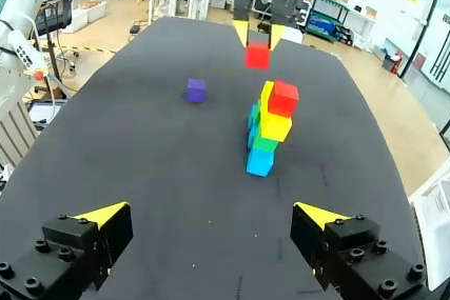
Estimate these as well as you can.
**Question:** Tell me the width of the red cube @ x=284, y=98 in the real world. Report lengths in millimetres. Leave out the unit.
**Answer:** 35

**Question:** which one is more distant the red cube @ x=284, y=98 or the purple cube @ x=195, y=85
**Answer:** purple cube

